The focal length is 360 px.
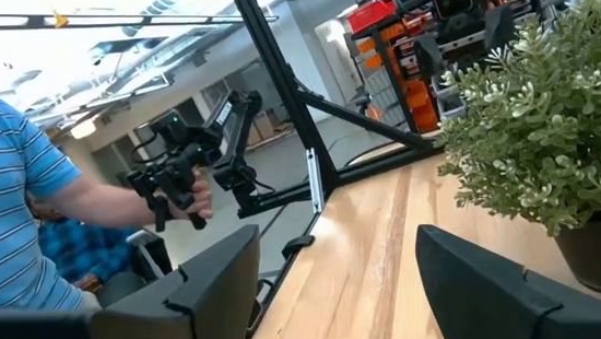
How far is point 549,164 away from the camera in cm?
21.3

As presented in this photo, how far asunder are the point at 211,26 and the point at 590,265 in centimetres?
535.8

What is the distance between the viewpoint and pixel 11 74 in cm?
402.8

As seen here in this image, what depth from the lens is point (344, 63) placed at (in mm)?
5194

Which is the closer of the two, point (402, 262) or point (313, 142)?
point (402, 262)

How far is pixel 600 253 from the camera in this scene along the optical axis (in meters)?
0.26

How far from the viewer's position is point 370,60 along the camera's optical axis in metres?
2.79

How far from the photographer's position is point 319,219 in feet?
2.30

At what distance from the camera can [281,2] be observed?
16.610 feet

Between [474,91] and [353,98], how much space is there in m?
5.18

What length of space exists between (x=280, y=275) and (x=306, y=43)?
504.1 centimetres

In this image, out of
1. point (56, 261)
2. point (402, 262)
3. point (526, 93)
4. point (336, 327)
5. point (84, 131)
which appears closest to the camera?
point (526, 93)

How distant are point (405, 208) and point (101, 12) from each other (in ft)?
12.36

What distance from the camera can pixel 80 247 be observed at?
1.80 m

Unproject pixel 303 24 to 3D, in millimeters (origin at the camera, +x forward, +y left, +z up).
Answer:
(5104, -39, 2075)

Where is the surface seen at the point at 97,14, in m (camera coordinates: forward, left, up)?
(3.295, 1.887, 1.437)

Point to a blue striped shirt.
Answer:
(16, 176)

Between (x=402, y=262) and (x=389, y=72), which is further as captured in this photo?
(x=389, y=72)
